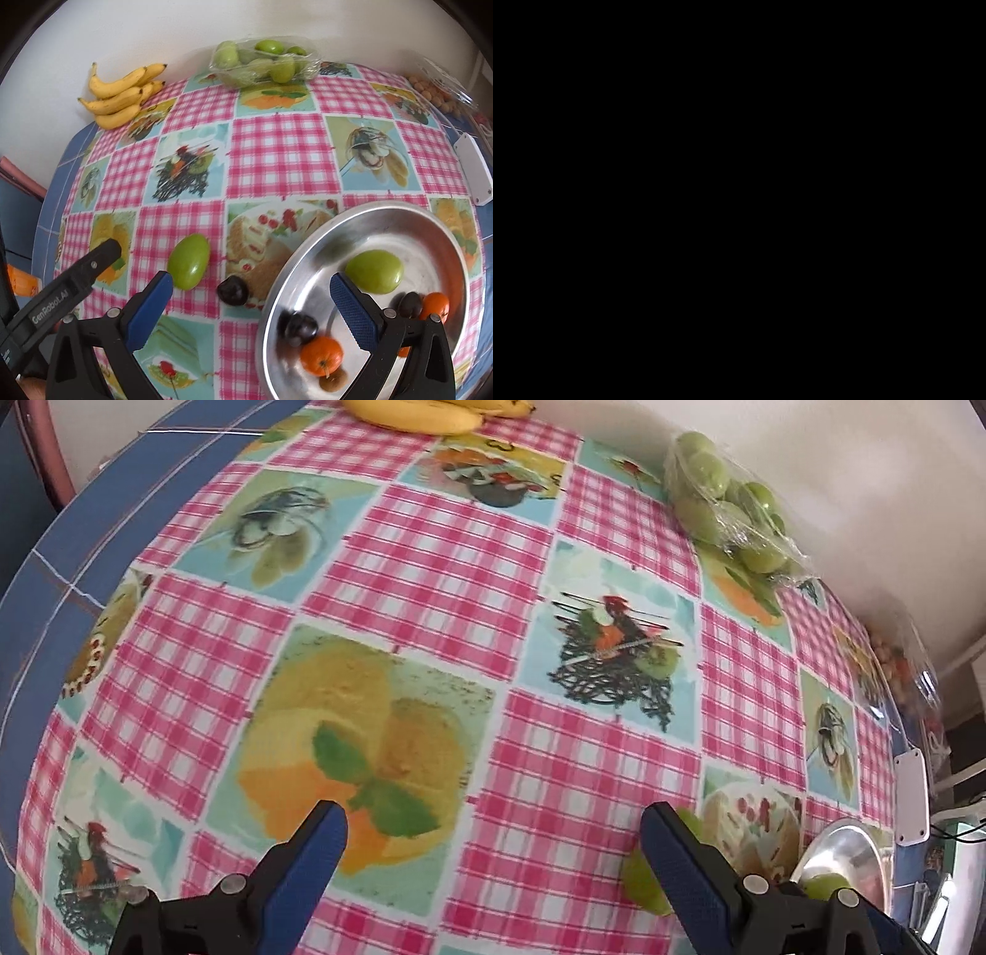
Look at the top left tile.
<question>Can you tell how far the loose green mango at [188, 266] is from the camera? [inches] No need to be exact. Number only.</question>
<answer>6</answer>
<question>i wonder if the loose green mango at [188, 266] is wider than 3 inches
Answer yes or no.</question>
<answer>No.</answer>
